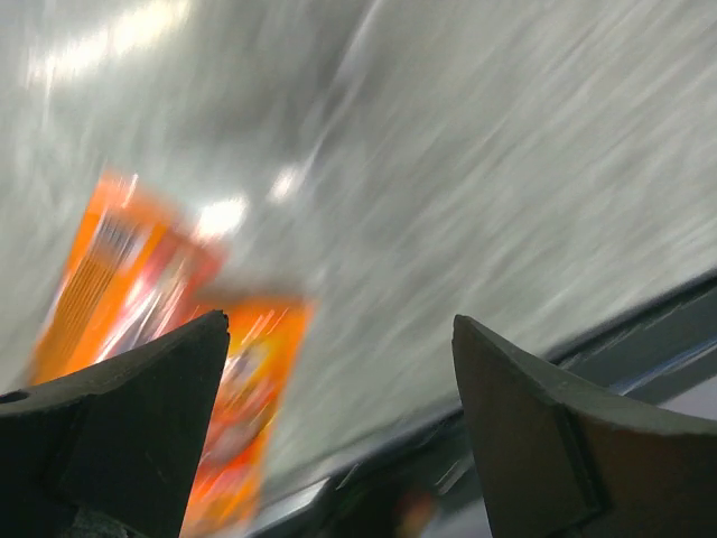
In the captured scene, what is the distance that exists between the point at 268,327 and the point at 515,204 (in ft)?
0.578

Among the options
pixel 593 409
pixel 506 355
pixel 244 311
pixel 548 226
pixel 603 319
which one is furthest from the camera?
pixel 603 319

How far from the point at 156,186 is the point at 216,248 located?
46 mm

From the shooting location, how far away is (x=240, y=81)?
0.211 m

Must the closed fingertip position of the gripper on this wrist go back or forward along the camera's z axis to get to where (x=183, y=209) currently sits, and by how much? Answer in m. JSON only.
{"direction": "forward", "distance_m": 0.084}

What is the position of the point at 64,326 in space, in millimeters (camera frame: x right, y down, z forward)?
(-158, 30, 234)

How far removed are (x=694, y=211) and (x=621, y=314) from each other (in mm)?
94

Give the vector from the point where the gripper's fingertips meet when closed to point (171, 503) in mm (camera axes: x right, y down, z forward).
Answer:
(-39, 39, -43)

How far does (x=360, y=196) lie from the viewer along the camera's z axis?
0.836ft

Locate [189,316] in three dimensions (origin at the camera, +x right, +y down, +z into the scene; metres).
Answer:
(-0.099, 0.027, 0.260)

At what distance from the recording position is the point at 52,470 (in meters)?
0.065

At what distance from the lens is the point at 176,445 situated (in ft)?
0.356

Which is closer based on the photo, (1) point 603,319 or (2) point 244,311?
(2) point 244,311

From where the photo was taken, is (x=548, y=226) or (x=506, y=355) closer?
(x=506, y=355)

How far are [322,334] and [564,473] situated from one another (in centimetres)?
23.4

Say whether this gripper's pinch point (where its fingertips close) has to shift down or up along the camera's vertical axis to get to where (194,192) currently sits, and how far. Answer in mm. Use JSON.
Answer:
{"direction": "up", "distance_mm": 60}

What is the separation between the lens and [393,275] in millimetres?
287

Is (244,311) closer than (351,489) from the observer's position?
Yes

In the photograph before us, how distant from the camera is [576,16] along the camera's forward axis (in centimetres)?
23.4

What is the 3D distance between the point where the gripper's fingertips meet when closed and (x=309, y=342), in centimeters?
15.3

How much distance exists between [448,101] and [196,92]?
5.16 inches

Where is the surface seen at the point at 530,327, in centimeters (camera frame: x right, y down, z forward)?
(13.5, 4.4, 34.1)

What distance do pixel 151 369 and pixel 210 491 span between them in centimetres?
25.4

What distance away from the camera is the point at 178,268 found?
0.247 meters

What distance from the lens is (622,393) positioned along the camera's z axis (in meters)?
0.401

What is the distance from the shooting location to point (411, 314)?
1.005 ft

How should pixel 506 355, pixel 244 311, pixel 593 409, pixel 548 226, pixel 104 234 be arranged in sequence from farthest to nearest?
pixel 548 226 > pixel 244 311 > pixel 104 234 > pixel 506 355 > pixel 593 409
